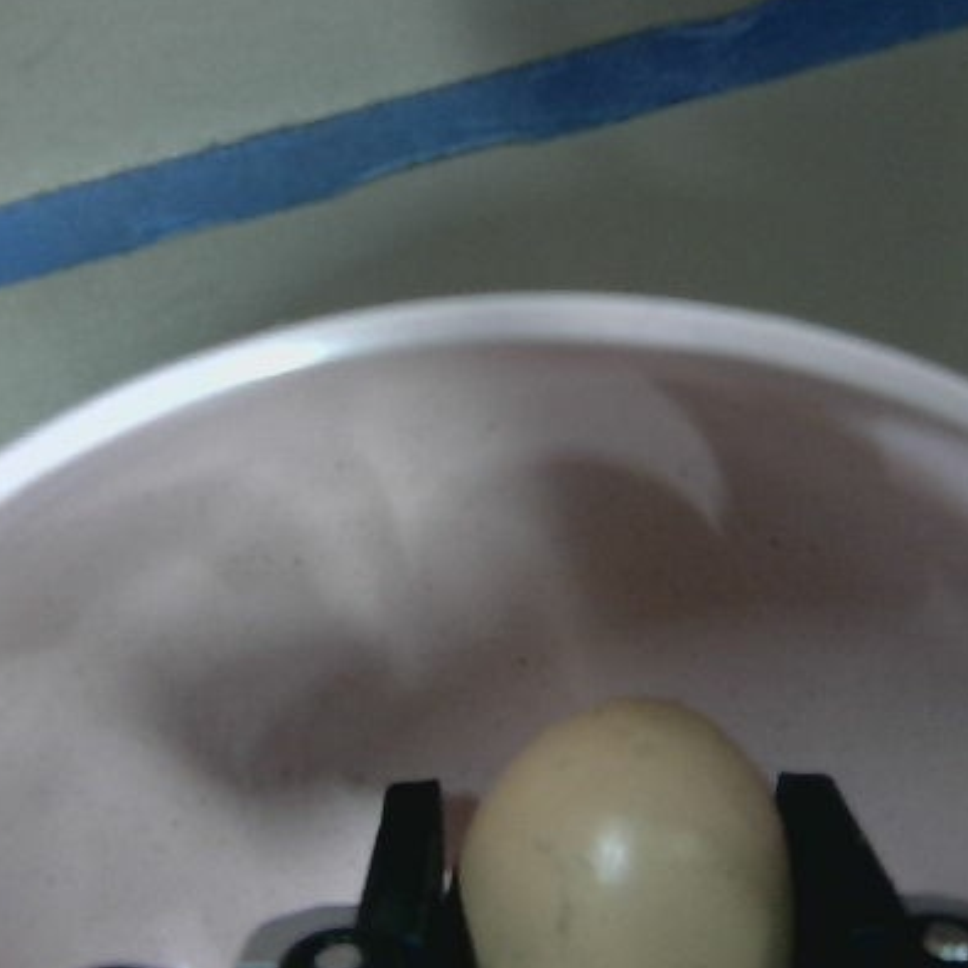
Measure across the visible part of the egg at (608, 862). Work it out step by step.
Physical size ≈ 3.8 cm
Endpoints: (460, 862), (787, 862)
Size in pixels = 787 − 460 = 327 px
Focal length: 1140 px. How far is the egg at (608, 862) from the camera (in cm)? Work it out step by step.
Depth = focal length × physical size / size in pixels = 1140 × 3.8 / 327 = 13.2 cm
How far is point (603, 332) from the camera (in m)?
0.140
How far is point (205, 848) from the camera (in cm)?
15.0
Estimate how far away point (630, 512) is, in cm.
14.8
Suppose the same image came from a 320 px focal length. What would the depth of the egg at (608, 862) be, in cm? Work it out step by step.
Depth = focal length × physical size / size in pixels = 320 × 3.8 / 327 = 3.7 cm
